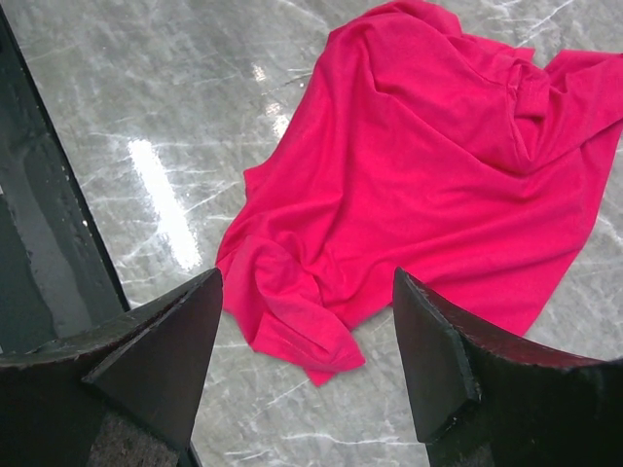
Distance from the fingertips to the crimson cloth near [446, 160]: 287 mm.
